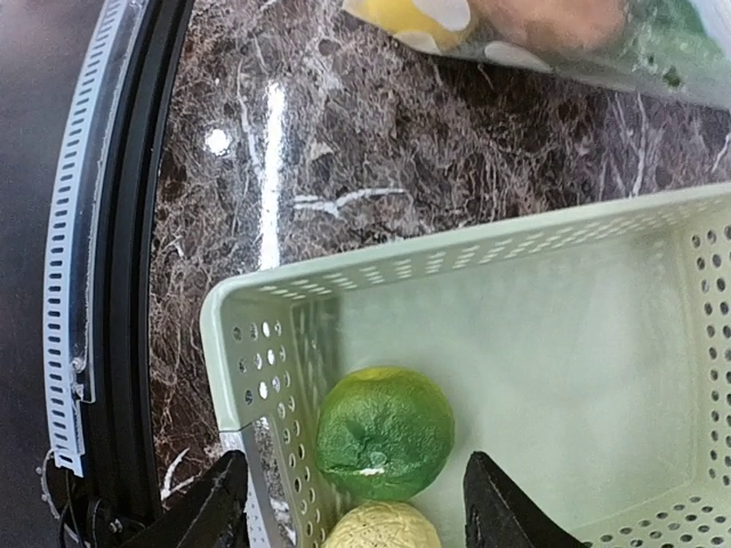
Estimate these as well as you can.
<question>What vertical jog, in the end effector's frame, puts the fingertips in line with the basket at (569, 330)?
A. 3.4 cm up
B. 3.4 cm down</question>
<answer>B</answer>
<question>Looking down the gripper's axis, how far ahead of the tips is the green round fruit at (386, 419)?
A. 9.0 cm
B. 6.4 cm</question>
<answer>B</answer>
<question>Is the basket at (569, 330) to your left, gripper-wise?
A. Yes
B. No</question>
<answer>B</answer>
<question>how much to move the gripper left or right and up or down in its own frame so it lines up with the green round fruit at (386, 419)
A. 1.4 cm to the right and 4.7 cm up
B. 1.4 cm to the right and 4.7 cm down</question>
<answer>B</answer>
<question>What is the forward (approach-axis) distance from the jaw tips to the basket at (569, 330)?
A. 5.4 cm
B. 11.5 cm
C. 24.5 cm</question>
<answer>B</answer>
